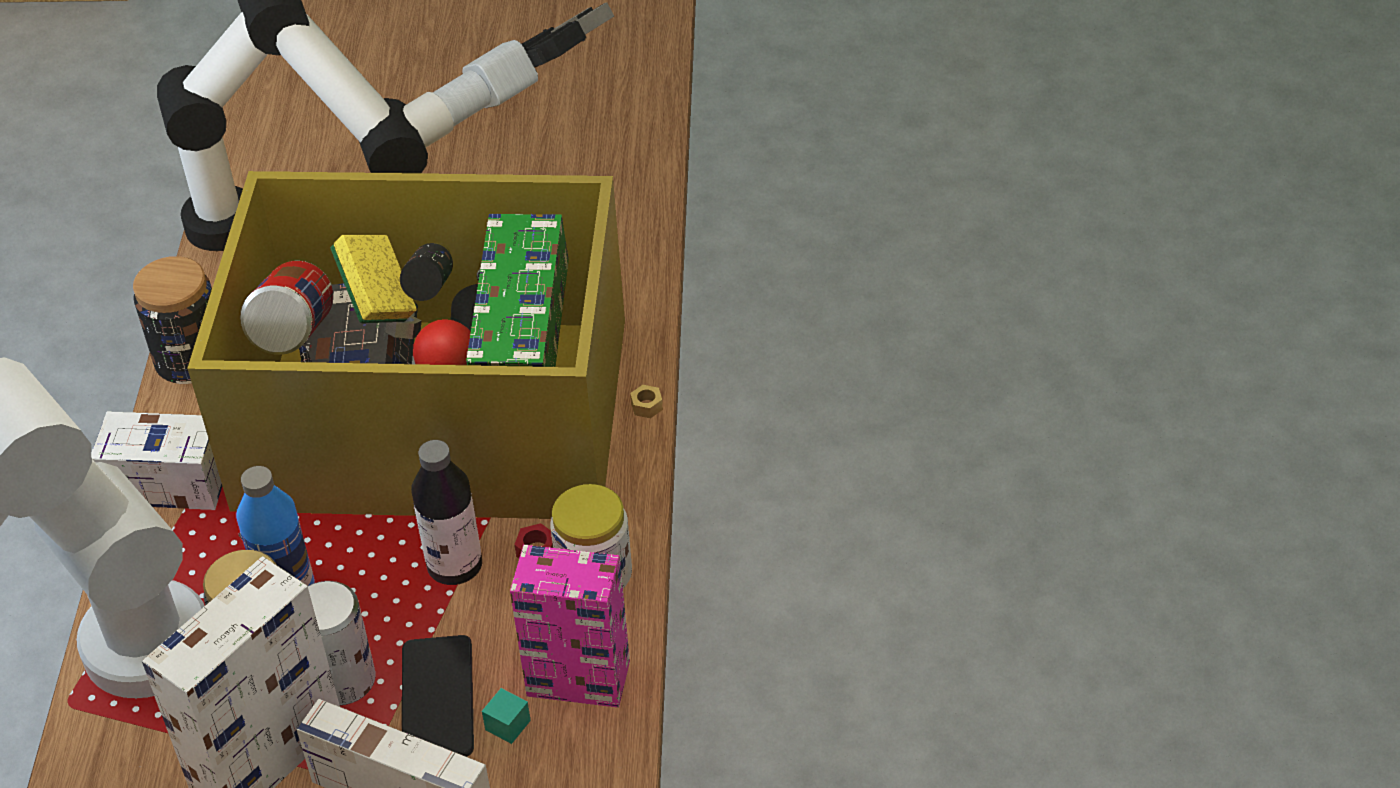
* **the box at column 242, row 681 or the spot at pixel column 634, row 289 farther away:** the spot at pixel column 634, row 289
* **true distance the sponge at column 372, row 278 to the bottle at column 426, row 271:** 6 cm
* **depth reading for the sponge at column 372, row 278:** 226 cm
